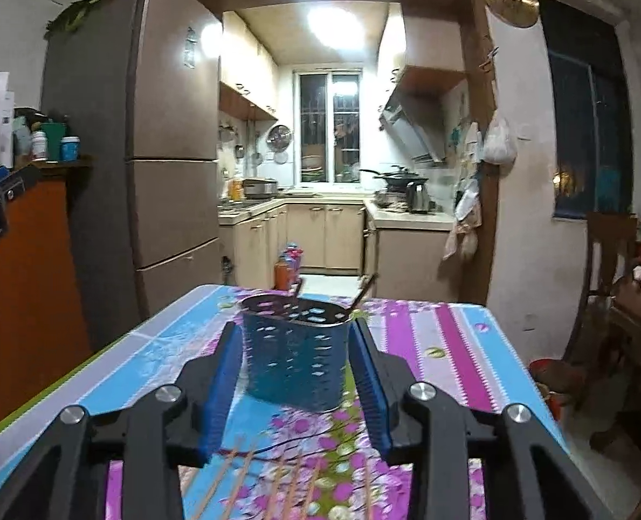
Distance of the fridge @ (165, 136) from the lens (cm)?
98.6 cm
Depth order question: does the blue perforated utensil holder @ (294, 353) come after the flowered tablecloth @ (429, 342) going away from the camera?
nope
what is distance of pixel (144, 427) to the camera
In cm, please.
6.4 cm
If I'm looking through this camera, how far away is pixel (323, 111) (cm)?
351.0 cm
